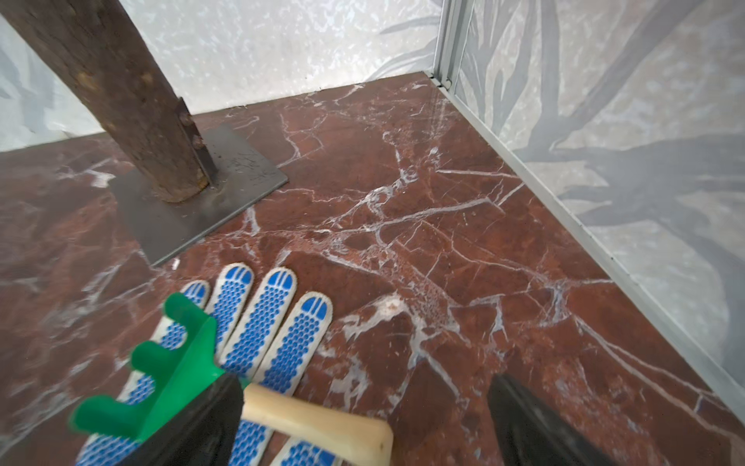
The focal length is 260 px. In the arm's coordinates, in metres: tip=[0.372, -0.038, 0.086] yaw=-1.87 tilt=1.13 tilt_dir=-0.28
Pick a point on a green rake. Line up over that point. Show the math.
Green rake: at (161, 362)
Spot straight below the gripper: (369, 413)
Error right in the picture ≈ -0.127 m
Error up in the picture ≈ 0.022 m
Picture right, in the arm's axes = (cos(yaw), sin(yaw)) = (cos(-1.87), sin(-1.87)) = (-0.295, -0.956)
Picture up, in the arm's axes = (-sin(yaw), cos(yaw)) = (0.956, -0.295)
Move = error right × picture right + error up × picture up = -0.127 × (-0.295, -0.956) + 0.022 × (0.956, -0.295) = (0.058, 0.115) m
Target = tip + move = (0.372, -0.038) + (0.058, 0.115) = (0.430, 0.077) m
Length of the move = √(0.058² + 0.115²) = 0.129 m
Already lined up (within 0.02 m)? 0.129 ≥ 0.02, so no
